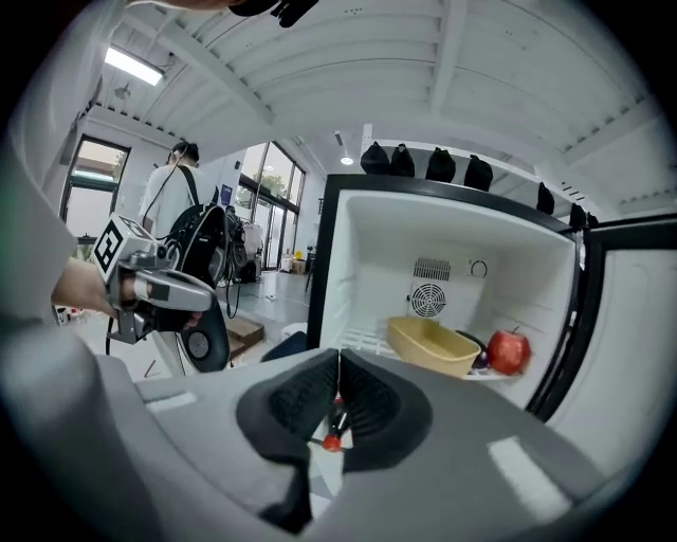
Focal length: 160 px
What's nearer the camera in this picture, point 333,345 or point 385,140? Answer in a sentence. Between point 385,140 and point 333,345, the nearer to the camera turns out to be point 333,345.
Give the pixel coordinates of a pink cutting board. No pink cutting board in view, so I can't say.
